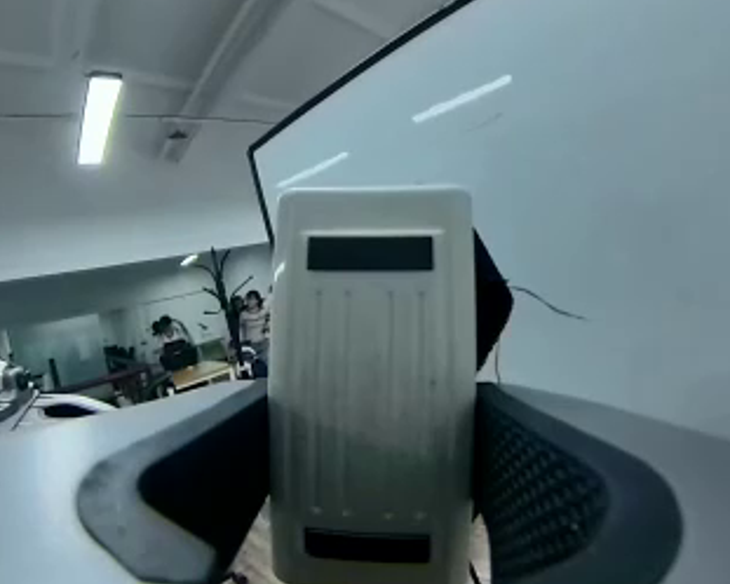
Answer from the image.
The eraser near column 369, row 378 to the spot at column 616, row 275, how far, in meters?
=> 0.510m
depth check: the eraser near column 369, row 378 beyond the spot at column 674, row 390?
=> no
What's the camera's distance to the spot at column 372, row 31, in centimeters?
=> 298.7cm
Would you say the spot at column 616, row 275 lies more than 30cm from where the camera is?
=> yes
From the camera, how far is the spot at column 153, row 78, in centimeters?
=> 271.7cm
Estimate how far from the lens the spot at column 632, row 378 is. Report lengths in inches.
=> 18.5in
